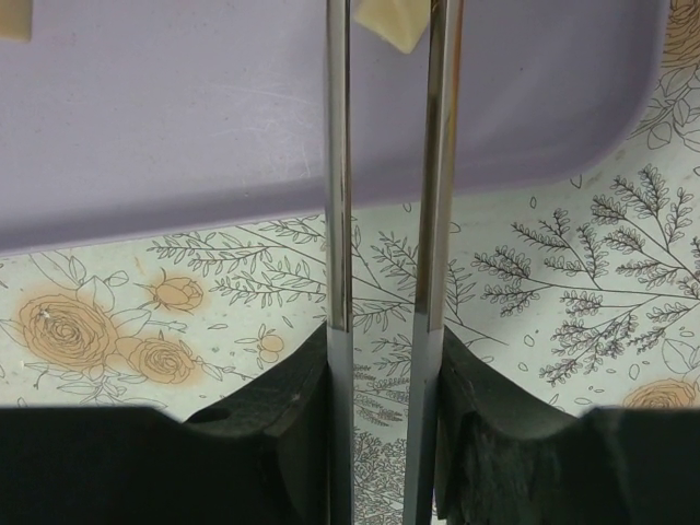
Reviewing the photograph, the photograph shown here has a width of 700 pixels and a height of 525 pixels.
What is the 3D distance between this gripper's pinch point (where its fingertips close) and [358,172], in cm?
5.6

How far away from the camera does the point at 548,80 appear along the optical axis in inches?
5.87

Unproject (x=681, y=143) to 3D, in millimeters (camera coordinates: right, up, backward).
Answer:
(119, 42, -159)

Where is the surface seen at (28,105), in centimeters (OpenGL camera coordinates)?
(-10.5, 5.2, -16.3)

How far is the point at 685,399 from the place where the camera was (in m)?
0.218

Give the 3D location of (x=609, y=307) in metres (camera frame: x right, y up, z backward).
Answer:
(0.112, -0.020, -0.194)

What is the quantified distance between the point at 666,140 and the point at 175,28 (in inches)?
6.63

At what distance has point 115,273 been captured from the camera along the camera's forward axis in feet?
0.650

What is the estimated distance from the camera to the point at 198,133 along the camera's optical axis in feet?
0.540

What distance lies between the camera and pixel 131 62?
0.509ft

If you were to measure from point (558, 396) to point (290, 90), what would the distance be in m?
0.182

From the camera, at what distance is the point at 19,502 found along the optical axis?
0.032 meters

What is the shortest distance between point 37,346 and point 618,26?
0.849 feet

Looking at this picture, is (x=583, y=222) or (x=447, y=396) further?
(x=583, y=222)

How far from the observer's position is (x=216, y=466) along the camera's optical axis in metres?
0.039

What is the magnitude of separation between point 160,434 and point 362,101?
0.140 metres

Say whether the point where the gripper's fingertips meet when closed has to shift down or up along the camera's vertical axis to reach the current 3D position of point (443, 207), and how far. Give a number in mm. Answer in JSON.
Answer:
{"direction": "up", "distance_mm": 31}

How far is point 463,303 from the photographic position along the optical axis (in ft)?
0.647

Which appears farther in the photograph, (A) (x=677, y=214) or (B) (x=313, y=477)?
(A) (x=677, y=214)

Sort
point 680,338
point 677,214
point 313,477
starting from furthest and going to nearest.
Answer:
point 680,338 > point 677,214 > point 313,477

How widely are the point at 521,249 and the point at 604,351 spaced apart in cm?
7.0

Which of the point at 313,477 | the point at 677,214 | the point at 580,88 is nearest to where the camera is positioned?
the point at 313,477

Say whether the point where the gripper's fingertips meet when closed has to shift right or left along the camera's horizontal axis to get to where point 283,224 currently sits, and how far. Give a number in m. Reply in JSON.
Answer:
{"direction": "left", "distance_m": 0.036}

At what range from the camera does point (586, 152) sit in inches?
6.07

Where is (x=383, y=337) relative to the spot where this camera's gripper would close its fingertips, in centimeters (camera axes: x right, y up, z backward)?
(0.4, -1.3, -5.9)

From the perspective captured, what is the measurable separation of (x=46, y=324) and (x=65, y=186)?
0.071 meters

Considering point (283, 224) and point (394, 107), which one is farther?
point (283, 224)
